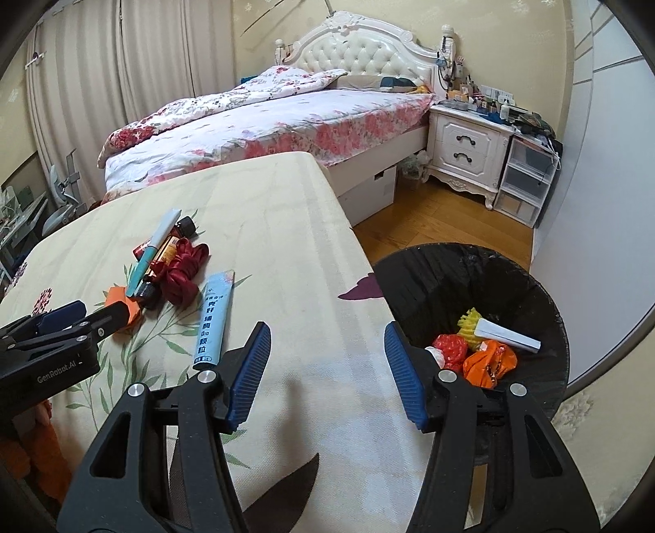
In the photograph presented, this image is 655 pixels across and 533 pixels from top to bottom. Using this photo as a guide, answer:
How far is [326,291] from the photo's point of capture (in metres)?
0.173

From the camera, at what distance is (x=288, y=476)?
0.294 feet

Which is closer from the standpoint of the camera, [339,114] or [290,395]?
[290,395]

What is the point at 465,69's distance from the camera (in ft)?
3.891

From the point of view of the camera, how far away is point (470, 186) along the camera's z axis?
1.367 m

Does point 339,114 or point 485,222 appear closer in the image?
point 339,114

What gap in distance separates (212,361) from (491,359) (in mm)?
273

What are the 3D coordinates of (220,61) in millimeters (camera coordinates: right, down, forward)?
(-1252, -2333, 2000)

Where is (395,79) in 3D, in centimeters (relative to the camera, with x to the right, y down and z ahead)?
(44.2, -121.8, 129.8)

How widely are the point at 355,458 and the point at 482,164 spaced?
1.614m

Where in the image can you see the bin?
(545, 295)

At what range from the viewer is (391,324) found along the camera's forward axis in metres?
0.114

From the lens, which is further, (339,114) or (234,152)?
(339,114)

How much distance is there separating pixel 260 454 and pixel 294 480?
2.2cm

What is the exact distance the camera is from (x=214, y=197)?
29.2cm

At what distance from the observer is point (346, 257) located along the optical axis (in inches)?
7.72

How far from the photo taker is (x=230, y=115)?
3.034 ft

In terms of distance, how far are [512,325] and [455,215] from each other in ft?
3.898
